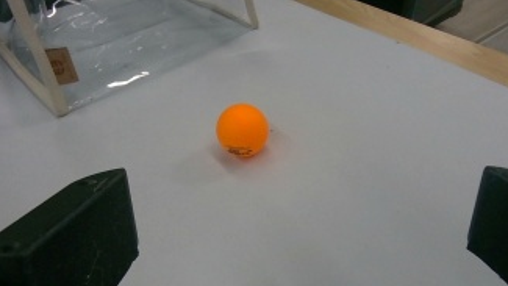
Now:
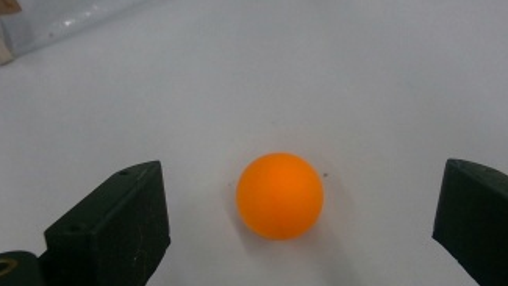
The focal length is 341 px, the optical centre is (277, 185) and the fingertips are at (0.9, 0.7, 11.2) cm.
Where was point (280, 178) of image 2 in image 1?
[239, 112]
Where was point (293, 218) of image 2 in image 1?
[250, 132]
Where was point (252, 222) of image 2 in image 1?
[227, 142]
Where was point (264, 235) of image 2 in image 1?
[235, 147]
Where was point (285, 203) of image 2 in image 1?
[244, 123]
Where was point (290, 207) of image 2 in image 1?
[248, 126]
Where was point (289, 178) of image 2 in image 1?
[245, 112]
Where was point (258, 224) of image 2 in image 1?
[230, 141]
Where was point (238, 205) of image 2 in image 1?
[217, 137]
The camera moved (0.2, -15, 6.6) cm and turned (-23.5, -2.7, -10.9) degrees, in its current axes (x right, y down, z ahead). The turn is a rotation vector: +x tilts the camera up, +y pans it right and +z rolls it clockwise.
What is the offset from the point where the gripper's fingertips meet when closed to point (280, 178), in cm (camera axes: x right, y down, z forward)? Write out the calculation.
In image 1: (239, 112)
Lens distortion: small
With the camera's turn undone = (239, 112) rotated by (23.5, 2.7, 10.9) degrees = (282, -64)
Shift in y = -64 − 178 = -242 px
Pixels from centre = -64 − 185 = -249 px
Depth = (focal length × move down − pixels from centre × move ahead) / shift = (341 × (-15) − (-249) × 6.6) / (-242) = (-5115 − (-1643.4)) / (-242) = -3471.6 / (-242) = 14.3 cm
Right of the camera = (x − centre x) × depth / focal length = (280 − 277) × 14.3 / 341 = 0.1 cm
Down from the camera = (y − centre y) × depth / focal length = (178 − 185) × 14.3 / 341 = -0.3 cm
From the fingertips = (right, down, depth) − fingertips = (0.1, -0.3, 14.3) − (0.9, 0.7, 11.2) = (-0.8, -1.0, 3.1) cm
Between the fingers? no
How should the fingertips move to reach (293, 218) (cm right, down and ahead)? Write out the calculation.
In image 1: (250, 132)
Lens distortion: small
With the camera's turn undone = (250, 132) rotated by (23.5, 2.7, 10.9) degrees = (290, -33)
Shift in y = -33 − 218 = -251 px
Pixels from centre = -33 − 185 = -218 px
Depth = (focal length × move down − pixels from centre × move ahead) / shift = (341 × (-15) − (-218) × 6.6) / (-251) = (-5115 − (-1438.8)) / (-251) = -3676.2 / (-251) = 14.6 cm
Right of the camera = (x − centre x) × depth / focal length = (293 − 277) × 14.6 / 341 = 0.7 cm
Down from the camera = (y − centre y) × depth / focal length = (218 − 185) × 14.6 / 341 = 1.4 cm
From the fingertips = (right, down, depth) − fingertips = (0.7, 1.4, 14.6) − (0.9, 0.7, 11.2) = (-0.2, 0.7, 3.4) cm
Between the fingers? no
